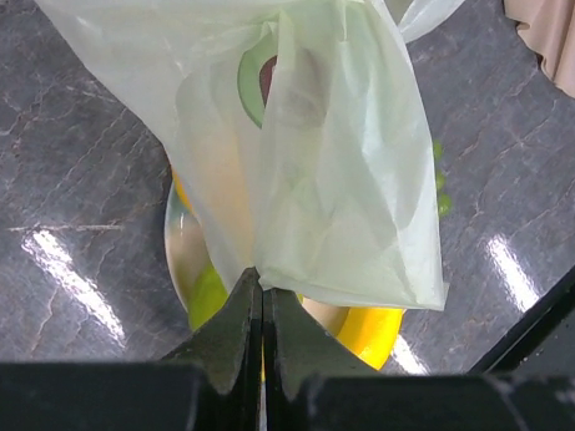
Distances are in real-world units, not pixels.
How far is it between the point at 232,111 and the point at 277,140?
20 millimetres

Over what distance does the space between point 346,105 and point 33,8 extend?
238mm

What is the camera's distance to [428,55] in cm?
37.4

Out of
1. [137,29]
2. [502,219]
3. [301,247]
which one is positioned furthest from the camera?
[502,219]

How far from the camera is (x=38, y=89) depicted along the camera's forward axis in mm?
281

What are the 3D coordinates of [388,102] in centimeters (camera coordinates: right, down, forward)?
(2.6, -2.9, 12.7)

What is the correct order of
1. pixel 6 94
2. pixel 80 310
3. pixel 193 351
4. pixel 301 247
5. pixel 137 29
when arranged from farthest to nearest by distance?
pixel 80 310 → pixel 6 94 → pixel 137 29 → pixel 301 247 → pixel 193 351

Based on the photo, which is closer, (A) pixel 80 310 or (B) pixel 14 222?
(B) pixel 14 222

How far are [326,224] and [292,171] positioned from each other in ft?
0.061

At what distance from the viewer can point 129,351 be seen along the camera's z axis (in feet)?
1.063

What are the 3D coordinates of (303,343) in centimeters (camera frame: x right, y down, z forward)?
(0.3, 2.3, 9.0)

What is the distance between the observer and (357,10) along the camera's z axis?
0.124m

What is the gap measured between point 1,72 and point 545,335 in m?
0.492

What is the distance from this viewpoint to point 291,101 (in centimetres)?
13.5

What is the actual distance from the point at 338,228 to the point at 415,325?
0.311 m

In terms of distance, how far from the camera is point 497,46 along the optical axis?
39.6cm

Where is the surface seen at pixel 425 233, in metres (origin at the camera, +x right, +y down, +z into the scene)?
(0.035, 0.005, 0.125)

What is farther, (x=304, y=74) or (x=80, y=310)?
(x=80, y=310)

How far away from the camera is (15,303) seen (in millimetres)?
294

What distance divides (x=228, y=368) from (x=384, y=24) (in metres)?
0.092

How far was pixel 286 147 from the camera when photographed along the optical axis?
0.448ft

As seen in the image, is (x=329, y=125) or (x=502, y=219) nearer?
(x=329, y=125)

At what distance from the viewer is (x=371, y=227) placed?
0.123 meters
